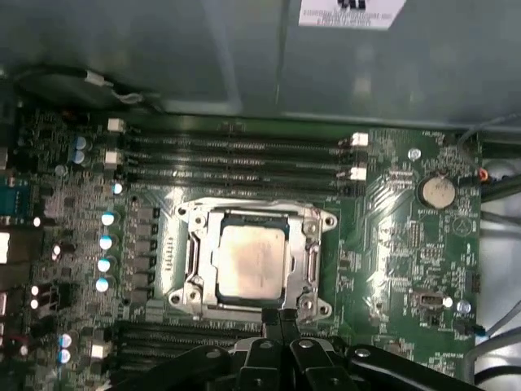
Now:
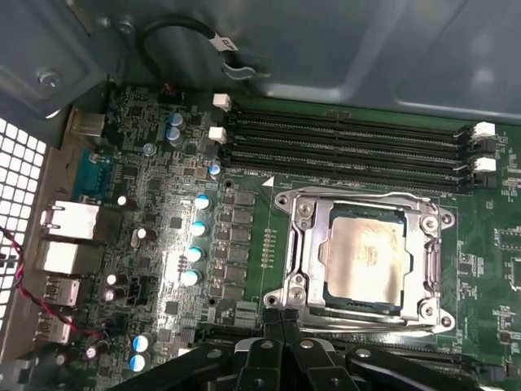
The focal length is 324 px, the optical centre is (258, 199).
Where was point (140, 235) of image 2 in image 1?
[56, 252]
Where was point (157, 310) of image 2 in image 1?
[80, 311]
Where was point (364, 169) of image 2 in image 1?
[255, 178]
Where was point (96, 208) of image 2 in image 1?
[7, 235]
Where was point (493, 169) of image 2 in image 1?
[364, 178]
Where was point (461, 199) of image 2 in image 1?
[344, 201]
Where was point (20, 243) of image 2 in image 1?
out of view
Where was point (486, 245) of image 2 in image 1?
[365, 243]
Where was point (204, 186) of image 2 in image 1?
[113, 202]
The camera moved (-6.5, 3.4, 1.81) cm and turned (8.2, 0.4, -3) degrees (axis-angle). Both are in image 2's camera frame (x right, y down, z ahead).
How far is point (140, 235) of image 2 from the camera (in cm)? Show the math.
In image 1: (56, 252)
Lens distortion: small
With the camera's turn undone = (56, 252) rotated by (-8.2, -0.4, 3) degrees = (42, 290)
Parallax in x = 42 - 140 = -98 px
Pixels from centre = 42 - 258 = -216 px
Depth = (focal length × move right - pixels from centre × move ahead) / parallax = (324 × (-6.5) - (-216) × 1.81) / (-98) = (-2106 - (-390.96)) / (-98) = -1715.04 / (-98) = 17.5 cm
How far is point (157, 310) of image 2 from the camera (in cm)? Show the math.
In image 1: (80, 311)
Lens distortion: small
With the camera's turn undone = (80, 311) rotated by (-8.2, -0.4, 3) degrees = (59, 356)
Parallax in x = 59 - 157 = -98 px
Pixels from centre = 59 - 258 = -199 px
Depth = (focal length × move right - pixels from centre × move ahead) / parallax = (324 × (-6.5) - (-199) × 1.81) / (-98) = (-2106 - (-360.19)) / (-98) = -1745.81 / (-98) = 17.8 cm
